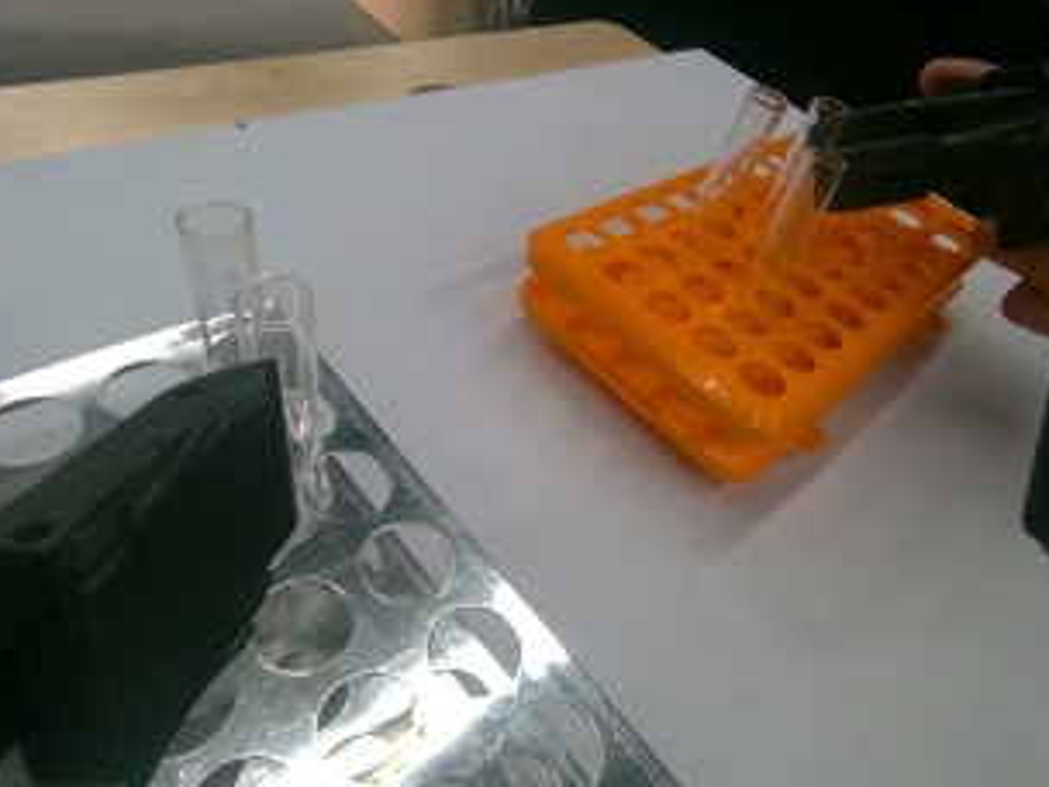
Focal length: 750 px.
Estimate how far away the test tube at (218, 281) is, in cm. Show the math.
True size ~ 1.3 cm
Edge pixels: (190, 286), (248, 276)
Apparent size = sqrt((248 - 190)**2 + (286 - 276)**2) = 59 px
Distance from the camera = focal length * true size / apparent size = 750 * 1.3 / 59 = 16.5 cm
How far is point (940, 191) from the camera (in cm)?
27.1
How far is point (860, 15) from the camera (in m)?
1.126
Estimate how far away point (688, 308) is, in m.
0.285
